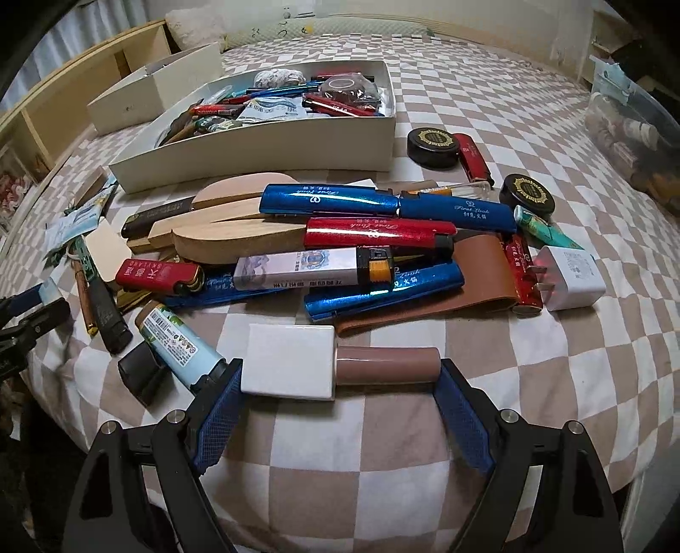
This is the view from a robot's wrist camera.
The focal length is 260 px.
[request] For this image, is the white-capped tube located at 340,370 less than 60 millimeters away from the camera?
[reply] No.
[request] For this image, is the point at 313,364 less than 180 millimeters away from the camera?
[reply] Yes.
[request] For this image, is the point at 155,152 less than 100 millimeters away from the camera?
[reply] No.
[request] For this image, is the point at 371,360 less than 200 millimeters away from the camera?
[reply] Yes.
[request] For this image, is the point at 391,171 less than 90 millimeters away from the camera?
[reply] No.
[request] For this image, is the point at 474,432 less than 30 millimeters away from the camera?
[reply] No.
